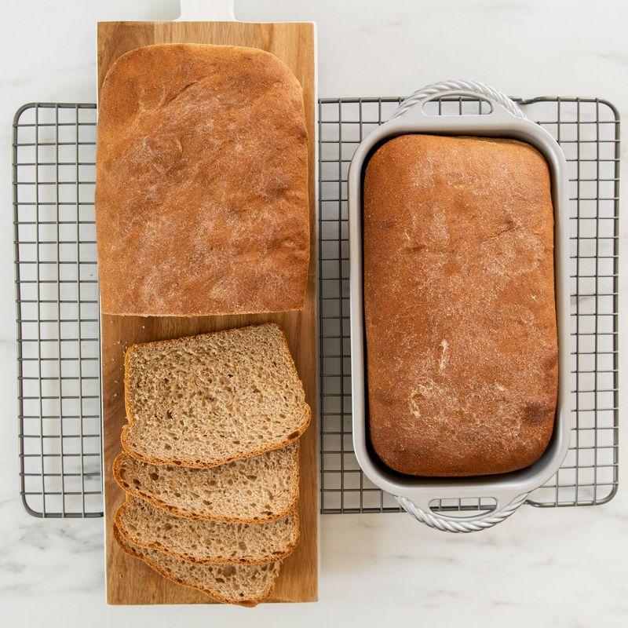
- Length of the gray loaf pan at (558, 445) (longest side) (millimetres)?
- 286 millimeters
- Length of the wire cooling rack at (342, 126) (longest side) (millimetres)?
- 440 millimeters
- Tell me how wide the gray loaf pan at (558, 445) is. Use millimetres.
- 138 millimeters
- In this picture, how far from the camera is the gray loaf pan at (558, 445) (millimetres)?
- 582 millimeters
